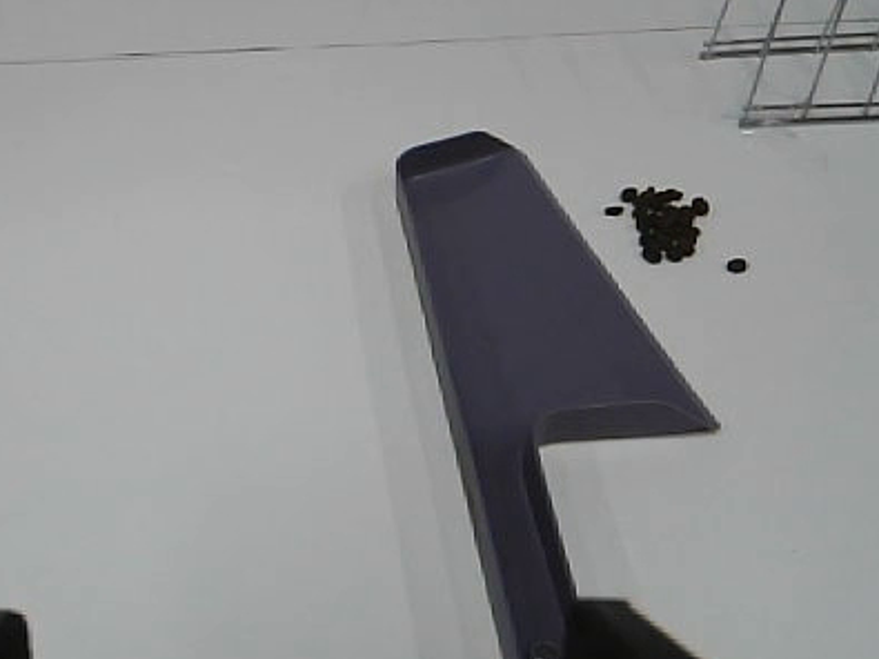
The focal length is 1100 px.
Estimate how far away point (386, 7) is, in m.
0.730
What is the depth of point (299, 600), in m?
0.423
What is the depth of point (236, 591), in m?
0.427
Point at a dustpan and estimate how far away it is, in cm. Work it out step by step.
Location: (537, 355)
Endpoints: (458, 449), (696, 394)
Span in pixels = √((696 - 458)² + (449 - 394)²) = 244 px
Actual span ≈ 11.4 cm
Depth = focal length · actual span / span in pixels = 1100 · 11.4 / 244 = 51.4 cm
